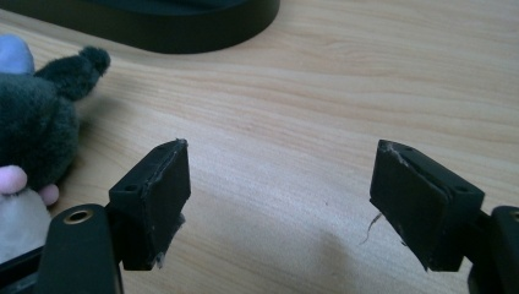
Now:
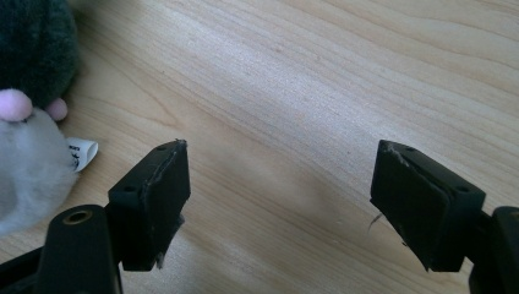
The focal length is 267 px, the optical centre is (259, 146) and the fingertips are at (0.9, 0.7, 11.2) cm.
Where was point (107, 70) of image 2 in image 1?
[100, 161]
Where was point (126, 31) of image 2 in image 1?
[121, 130]
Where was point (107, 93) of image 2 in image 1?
[97, 179]
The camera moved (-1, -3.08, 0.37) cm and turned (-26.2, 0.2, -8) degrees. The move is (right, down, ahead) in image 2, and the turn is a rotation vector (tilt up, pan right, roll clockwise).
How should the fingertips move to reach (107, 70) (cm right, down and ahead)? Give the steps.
Same point in image 1: (100, 161)
Lens distortion: small
Without the rotation = (100, 161) rotated by (26.2, -0.2, 8) degrees = (90, 7)
Disparity in y = 7 - 70 = -63 px
Pixels from centre = 7 - 146 = -139 px
Depth = (focal length * move down - pixels from centre * move ahead) / disparity = (267 * (-3.08) - (-139) * 0.37) / (-63) = (-822.36 - (-51.43)) / (-63) = -770.93 / (-63) = 12.2 cm
Right of the camera = (x - centre x) * depth / focal length = (107 - 259) * 12.2 / 267 = -6.9 cm
Down from the camera = (y - centre y) * depth / focal length = (70 - 146) * 12.2 / 267 = -3.5 cm
From the fingertips = (right, down, depth) - fingertips = (-6.9, -3.5, 12.2) - (0.9, 0.7, 11.2) = (-7.8, -4.2, 1.0) cm
Would the fingertips close on that exact spot? no
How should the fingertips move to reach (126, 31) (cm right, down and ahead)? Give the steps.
Same point in image 1: (121, 130)
Lens distortion: small
Without the rotation = (121, 130) rotated by (26.2, -0.2, 8) degrees = (110, -30)
Disparity in y = -30 - 31 = -61 px
Pixels from centre = -30 - 146 = -176 px
Depth = (focal length * move down - pixels from centre * move ahead) / disparity = (267 * (-3.08) - (-176) * 0.37) / (-61) = (-822.36 - (-65.12)) / (-61) = -757.24 / (-61) = 12.4 cm
Right of the camera = (x - centre x) * depth / focal length = (126 - 259) * 12.4 / 267 = -6.2 cm
Down from the camera = (y - centre y) * depth / focal length = (31 - 146) * 12.4 / 267 = -5.3 cm
From the fingertips = (right, down, depth) - fingertips = (-6.2, -5.3, 12.4) - (0.9, 0.7, 11.2) = (-7.1, -6.0, 1.2) cm
Would the fingertips close on that exact spot? no
